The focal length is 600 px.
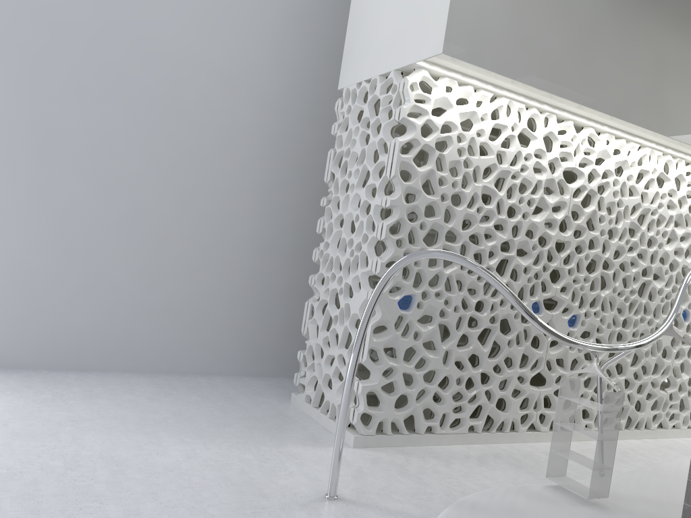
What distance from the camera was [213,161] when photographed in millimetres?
6359

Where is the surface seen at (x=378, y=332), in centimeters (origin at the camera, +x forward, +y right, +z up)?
(492, 27, -61)

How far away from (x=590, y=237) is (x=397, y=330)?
2358mm

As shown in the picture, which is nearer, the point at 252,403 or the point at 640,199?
the point at 252,403

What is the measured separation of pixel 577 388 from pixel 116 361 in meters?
4.36

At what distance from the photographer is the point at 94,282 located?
5897 mm

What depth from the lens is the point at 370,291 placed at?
4.87m

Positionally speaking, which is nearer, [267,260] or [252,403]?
[252,403]

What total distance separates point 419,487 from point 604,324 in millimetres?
3063

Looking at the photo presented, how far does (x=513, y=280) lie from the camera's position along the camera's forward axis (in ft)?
18.4

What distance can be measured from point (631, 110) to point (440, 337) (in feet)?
8.88

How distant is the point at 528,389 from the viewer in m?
5.69

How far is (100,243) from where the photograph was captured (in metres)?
5.89

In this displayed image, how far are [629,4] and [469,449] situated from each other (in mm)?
4201

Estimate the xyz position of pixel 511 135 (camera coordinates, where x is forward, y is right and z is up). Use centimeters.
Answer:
(535, 148, 110)

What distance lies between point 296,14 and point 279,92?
89cm

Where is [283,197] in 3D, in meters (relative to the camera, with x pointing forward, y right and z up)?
(6.77, -0.71, 0.69)

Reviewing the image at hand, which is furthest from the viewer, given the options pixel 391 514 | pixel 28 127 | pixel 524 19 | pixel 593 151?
pixel 593 151

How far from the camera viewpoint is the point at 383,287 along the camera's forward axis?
3.72 metres

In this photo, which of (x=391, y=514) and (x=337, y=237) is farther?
(x=337, y=237)

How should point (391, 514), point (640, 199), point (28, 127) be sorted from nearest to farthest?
point (391, 514)
point (28, 127)
point (640, 199)

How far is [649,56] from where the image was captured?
5.53m

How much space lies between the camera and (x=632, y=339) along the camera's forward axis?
6.39m
